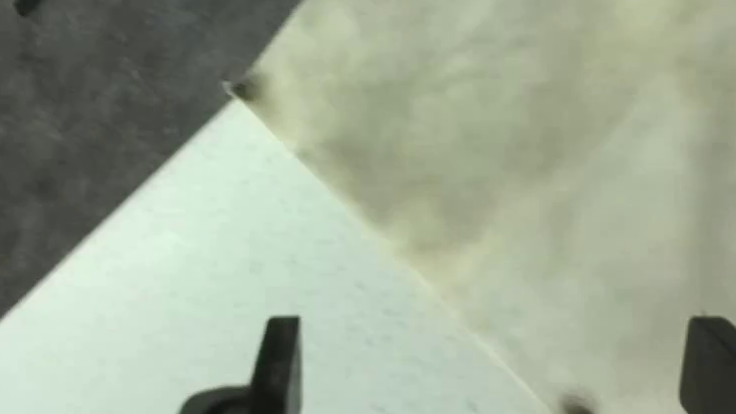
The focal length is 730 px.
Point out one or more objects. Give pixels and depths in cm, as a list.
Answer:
- cloth (603,136): 27.0 cm

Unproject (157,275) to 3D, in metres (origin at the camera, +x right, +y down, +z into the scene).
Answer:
(-0.121, 0.040, 0.414)

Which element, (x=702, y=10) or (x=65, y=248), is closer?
(x=702, y=10)

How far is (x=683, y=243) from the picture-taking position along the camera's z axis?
0.268 meters

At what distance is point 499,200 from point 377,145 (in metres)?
0.058

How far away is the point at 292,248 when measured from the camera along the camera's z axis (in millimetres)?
359

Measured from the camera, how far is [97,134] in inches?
70.60

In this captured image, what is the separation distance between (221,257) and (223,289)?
1.9 centimetres

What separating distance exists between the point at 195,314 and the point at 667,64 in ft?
0.899

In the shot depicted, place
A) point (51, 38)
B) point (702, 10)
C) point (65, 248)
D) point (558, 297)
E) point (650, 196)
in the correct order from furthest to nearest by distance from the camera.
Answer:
1. point (65, 248)
2. point (51, 38)
3. point (558, 297)
4. point (650, 196)
5. point (702, 10)

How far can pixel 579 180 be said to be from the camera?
279 millimetres

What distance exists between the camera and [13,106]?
1.923 meters

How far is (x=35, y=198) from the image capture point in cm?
199.3

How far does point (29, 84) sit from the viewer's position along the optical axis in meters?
1.867

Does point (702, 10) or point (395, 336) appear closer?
point (702, 10)

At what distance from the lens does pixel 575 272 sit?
0.291 metres

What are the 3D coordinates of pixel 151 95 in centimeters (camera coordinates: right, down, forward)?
(-49.4, -25.3, 166.7)
